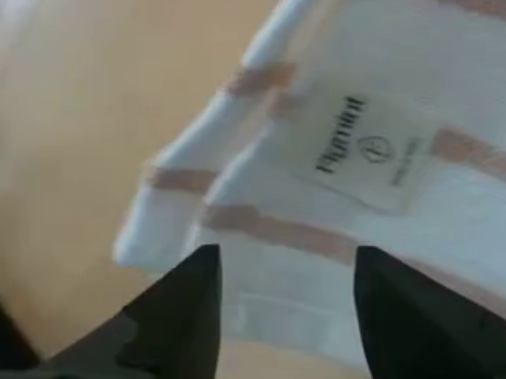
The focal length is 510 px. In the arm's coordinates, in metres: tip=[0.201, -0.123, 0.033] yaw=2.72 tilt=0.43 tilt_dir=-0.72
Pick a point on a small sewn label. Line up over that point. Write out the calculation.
Small sewn label: pixel (373, 149)
Spot straight below the gripper: (332, 218)
Gap right in the image ≈ 0.011 m
Gap up in the image ≈ 0.020 m
Image right, in the arm's axes = (cos(yaw), sin(yaw)) = (cos(2.72), sin(2.72)) = (-0.912, 0.409)
Image up, in the arm's axes = (-sin(yaw), cos(yaw)) = (-0.409, -0.912)
Move = gap right × image right + gap up × image up = 0.011 × (-0.912, 0.409) + 0.020 × (-0.409, -0.912) = (-0.018, -0.014) m
New position = tip + move = (0.201, -0.123) + (-0.018, -0.014) = (0.183, -0.137) m
Length of the move = √((-0.018)² + (-0.014)²) = 0.023 m
Lined up to begin with (within 0.02 m)? 0.023 ≥ 0.02, so no
